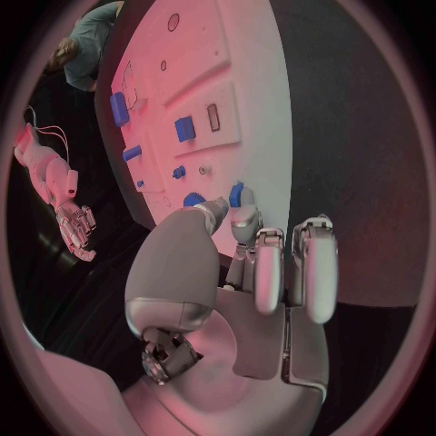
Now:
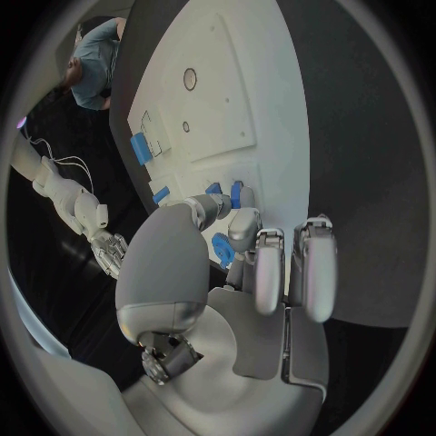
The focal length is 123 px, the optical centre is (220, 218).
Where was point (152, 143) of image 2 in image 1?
[129, 98]
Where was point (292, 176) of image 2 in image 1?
[271, 90]
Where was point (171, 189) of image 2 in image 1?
[143, 148]
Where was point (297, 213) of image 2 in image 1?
[282, 136]
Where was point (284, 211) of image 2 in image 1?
[266, 136]
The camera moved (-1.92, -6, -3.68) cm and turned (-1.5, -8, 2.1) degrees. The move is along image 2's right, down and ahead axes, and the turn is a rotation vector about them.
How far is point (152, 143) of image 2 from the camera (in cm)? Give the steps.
In image 1: (129, 98)
Lens distortion: too large to triangulate
Estimated depth ≈ 19.9 cm
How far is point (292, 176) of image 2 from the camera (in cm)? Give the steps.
In image 1: (271, 90)
Lens distortion: too large to triangulate
Estimated depth ≈ 10.7 cm
